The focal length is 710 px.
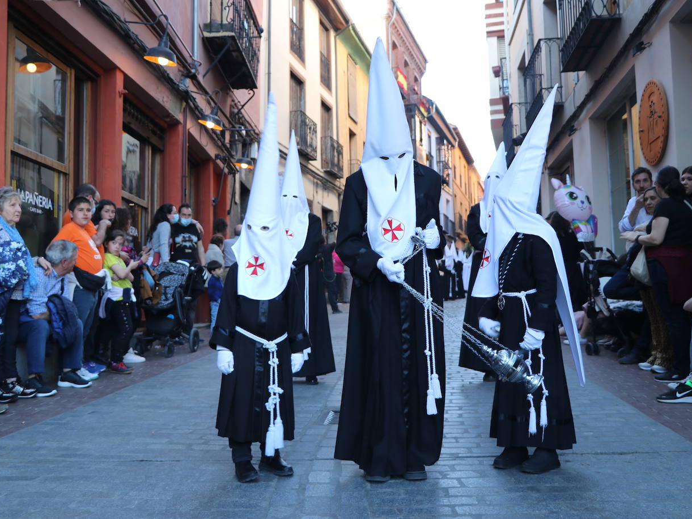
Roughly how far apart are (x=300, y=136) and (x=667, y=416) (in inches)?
674

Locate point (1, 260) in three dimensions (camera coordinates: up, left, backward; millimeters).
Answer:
(-8, 3011, -6201)

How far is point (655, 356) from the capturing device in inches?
307

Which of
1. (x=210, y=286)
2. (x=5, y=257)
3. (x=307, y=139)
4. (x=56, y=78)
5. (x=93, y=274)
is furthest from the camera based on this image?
(x=307, y=139)

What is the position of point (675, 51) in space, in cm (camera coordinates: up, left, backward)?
(257, -408, -867)

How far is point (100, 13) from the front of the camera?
30.0ft

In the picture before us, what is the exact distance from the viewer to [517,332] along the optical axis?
14.0 feet

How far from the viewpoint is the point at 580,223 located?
9.82 metres

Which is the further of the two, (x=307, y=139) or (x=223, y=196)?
(x=307, y=139)

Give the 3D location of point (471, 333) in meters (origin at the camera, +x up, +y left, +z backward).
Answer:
(-0.74, -1.26, -7.04)

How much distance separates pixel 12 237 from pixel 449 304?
54.8 ft

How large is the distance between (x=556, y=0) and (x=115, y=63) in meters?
10.5

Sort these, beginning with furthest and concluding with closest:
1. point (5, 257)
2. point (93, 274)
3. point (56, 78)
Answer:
point (56, 78) > point (93, 274) > point (5, 257)

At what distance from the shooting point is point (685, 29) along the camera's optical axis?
8697 mm

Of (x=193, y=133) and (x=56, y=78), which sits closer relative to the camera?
(x=56, y=78)

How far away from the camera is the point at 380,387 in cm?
407

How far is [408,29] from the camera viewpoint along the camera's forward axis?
124 feet

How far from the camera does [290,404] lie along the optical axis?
4340 mm

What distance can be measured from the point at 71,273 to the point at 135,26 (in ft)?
15.3

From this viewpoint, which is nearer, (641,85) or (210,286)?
(641,85)

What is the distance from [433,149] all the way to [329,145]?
70.8 ft

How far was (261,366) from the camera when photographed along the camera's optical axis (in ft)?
14.1

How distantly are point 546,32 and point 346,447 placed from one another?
47.7 feet
